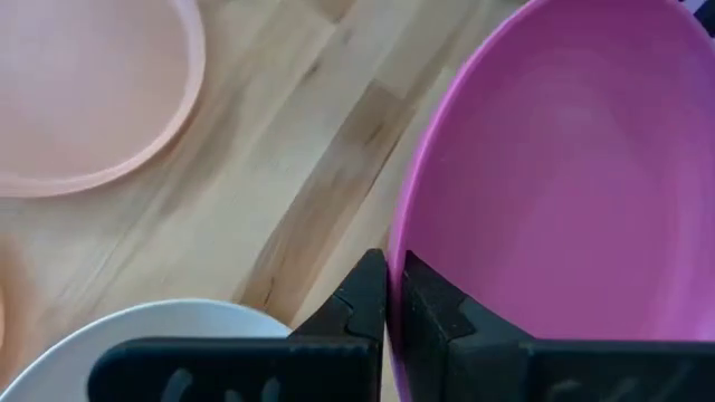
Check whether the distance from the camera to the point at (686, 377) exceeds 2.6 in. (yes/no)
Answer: No.
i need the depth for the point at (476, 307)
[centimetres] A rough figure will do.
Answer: Approx. 7 cm.
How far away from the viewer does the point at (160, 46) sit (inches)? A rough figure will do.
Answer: Approx. 10 in.
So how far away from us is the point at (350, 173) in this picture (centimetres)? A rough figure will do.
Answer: Approx. 27 cm.
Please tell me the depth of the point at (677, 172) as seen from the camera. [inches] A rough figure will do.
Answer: Approx. 6 in.
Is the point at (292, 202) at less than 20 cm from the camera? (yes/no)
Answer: No.
